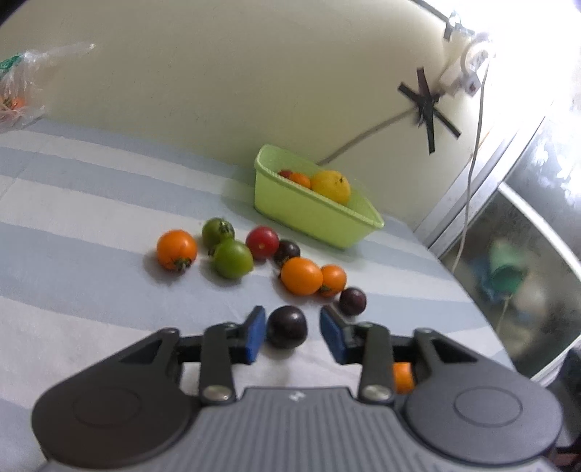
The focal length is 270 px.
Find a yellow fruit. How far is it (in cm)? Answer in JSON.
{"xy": [329, 184], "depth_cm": 38.1}
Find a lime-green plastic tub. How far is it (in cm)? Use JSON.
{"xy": [303, 210], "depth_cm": 29.6}
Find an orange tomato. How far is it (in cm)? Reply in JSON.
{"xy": [176, 246], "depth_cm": 16.7}
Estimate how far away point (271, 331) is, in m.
0.17
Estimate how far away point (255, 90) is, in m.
0.34
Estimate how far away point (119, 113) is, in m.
0.28
